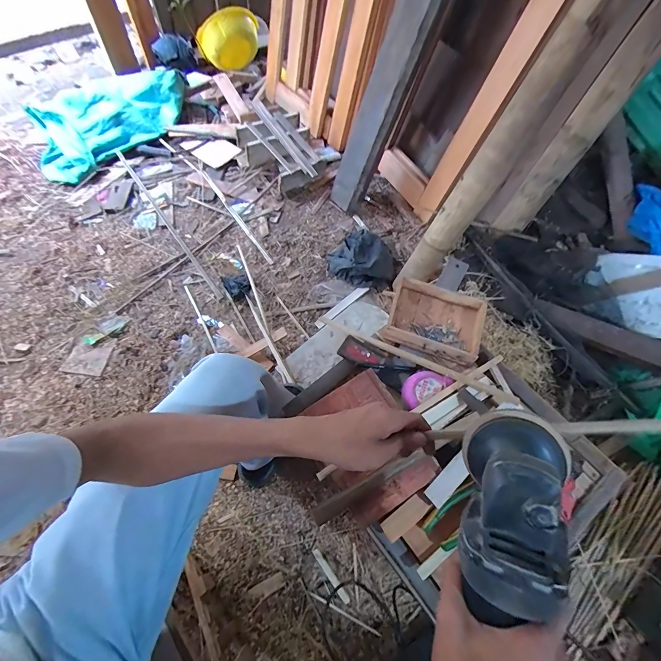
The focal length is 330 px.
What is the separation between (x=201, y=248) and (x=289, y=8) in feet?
3.53

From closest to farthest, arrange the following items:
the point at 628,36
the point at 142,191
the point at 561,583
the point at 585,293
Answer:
1. the point at 561,583
2. the point at 628,36
3. the point at 585,293
4. the point at 142,191

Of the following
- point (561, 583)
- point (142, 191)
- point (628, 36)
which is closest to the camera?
point (561, 583)

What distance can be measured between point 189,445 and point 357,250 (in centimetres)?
78.5

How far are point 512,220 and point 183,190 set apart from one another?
1.07 meters

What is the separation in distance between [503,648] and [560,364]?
0.84m

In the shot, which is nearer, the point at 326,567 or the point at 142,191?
the point at 326,567

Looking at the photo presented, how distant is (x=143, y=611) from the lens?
37.2 centimetres

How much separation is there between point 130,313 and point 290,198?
0.67 meters

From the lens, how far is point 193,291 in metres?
1.01

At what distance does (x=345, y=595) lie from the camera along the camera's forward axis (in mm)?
716

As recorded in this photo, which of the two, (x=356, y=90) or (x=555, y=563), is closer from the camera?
(x=555, y=563)

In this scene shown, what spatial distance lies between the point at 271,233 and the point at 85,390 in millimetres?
701

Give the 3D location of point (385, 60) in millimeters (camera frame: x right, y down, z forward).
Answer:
(162, -795, 983)

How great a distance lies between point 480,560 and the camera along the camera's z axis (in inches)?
9.54

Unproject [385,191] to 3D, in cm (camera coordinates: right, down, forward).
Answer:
(21.0, -53.1, 127.6)

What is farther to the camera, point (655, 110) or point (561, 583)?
point (655, 110)

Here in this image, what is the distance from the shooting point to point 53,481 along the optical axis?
27.1 cm

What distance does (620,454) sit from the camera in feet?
2.61

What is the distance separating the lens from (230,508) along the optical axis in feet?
2.53

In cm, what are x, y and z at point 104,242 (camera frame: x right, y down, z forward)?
(-69.1, -26.8, 101.7)

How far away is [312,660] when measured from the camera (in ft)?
2.16

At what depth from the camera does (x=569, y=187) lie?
106.5 centimetres
